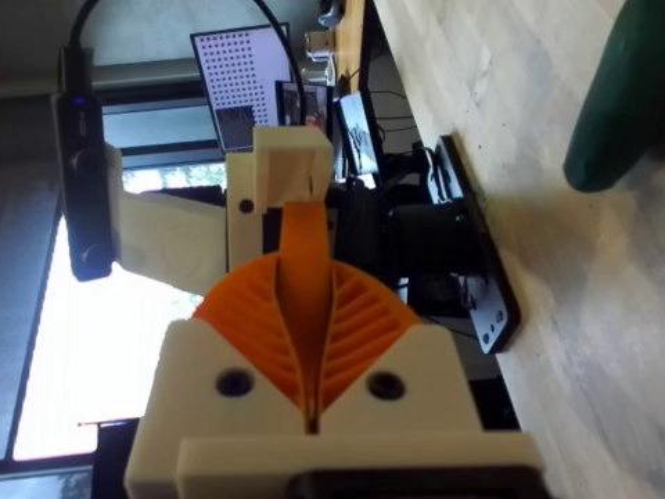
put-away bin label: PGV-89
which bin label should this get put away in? it should go in the bin labelled PGV-89.
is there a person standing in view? no, there's nobody visible in the photo.
What's the length of the vector from the surface at 125,233 to the dark green vegetable @ 624,96? Answer in a sentence. The real-world distance between the surface at 125,233 and the dark green vegetable @ 624,96 is approximately 286 mm.
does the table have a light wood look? yes, it's pale wood
Let me know whether the surface at 510,219 is farther from the camera than 800 mm. Answer yes or no. no
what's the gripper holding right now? it isn't holding anything, the orange fingers look closed on nothing.
